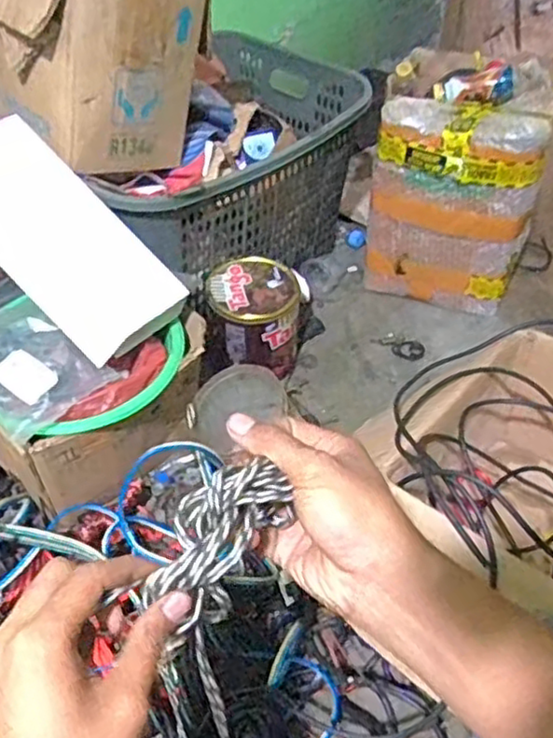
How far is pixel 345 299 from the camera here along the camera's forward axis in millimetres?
1241

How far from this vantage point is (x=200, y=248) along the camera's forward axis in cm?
102.0

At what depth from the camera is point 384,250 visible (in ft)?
3.881

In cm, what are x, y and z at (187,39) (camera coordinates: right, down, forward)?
(-11.6, -43.1, 90.9)

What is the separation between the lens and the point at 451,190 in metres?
1.046

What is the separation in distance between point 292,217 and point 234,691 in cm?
75.3

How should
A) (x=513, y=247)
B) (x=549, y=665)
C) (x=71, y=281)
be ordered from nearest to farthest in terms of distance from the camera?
(x=549, y=665) → (x=71, y=281) → (x=513, y=247)

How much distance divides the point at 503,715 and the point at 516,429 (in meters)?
0.686

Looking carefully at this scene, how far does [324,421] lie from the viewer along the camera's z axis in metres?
1.058

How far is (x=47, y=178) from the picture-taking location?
87.8 centimetres

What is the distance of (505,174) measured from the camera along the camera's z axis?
3.284ft

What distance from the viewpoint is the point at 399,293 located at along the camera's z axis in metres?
1.219

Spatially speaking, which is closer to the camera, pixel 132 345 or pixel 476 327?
pixel 132 345

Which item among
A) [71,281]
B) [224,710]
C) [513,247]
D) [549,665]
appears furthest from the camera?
[513,247]

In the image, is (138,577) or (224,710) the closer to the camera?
(138,577)

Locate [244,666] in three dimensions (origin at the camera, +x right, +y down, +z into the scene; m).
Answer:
(-0.032, 0.295, 0.663)

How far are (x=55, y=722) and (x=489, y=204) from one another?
0.942 meters

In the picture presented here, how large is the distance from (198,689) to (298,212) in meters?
0.770

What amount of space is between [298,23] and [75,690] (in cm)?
149.1

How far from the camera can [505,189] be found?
1.017 meters

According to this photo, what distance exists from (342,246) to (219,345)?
0.419 metres

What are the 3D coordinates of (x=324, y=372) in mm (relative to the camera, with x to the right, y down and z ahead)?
(81, 6, 1128)

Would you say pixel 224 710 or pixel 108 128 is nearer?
pixel 224 710
